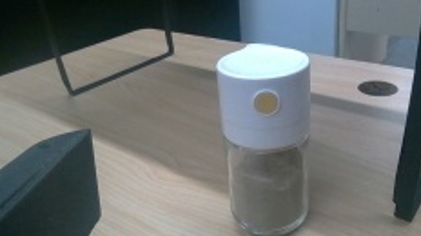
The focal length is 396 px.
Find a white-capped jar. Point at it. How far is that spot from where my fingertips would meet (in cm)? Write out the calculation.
Where the fingertips would meet: pixel (275, 141), depth ~ 11.2 cm
White-capped jar: pixel (265, 146), depth ~ 28.8 cm
Forward = object depth - fingertip depth = 28.8 - 11.2 = 17.6 cm
Right of the fingertips ~ 0.7 cm
Down from the fingertips ~ 1.4 cm
Distance = sqrt(forward**2 + right**2 + down**2) = sqrt(17.6**2 + 0.7**2 + 1.4**2) = 17.7 cm
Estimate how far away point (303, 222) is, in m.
0.346
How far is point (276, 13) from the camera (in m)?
1.998
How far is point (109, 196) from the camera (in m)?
0.404
